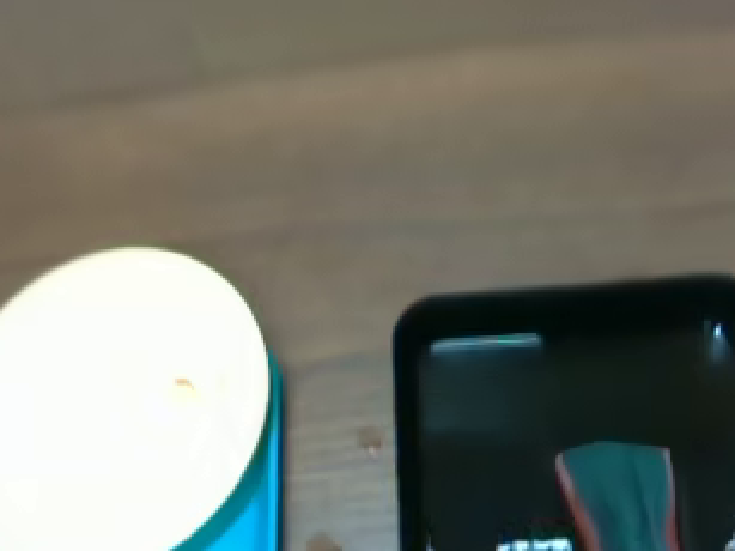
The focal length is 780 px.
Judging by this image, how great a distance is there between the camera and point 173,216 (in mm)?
526

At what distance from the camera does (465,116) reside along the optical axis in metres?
0.542

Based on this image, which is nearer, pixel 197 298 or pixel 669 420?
pixel 669 420

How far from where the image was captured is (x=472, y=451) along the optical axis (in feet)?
1.306

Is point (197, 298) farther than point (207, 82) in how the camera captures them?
No

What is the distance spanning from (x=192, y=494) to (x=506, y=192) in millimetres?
264

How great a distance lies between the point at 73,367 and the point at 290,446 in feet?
0.458

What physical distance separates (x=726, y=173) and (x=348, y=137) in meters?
0.243

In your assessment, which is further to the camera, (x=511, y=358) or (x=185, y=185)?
(x=185, y=185)

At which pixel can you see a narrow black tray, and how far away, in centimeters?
(489, 441), 40.0 centimeters

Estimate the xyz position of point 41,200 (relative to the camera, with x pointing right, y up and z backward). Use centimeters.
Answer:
(-23.6, 5.4, -55.3)

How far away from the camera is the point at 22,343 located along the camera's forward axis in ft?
1.466

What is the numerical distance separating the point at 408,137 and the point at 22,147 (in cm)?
29.7

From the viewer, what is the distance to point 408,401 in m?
0.412

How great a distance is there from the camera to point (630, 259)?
0.457m

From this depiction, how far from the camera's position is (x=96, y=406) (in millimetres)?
433

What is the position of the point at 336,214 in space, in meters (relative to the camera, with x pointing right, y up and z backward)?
(-0.021, 0.039, -0.507)

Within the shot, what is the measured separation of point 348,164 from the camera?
0.532 meters
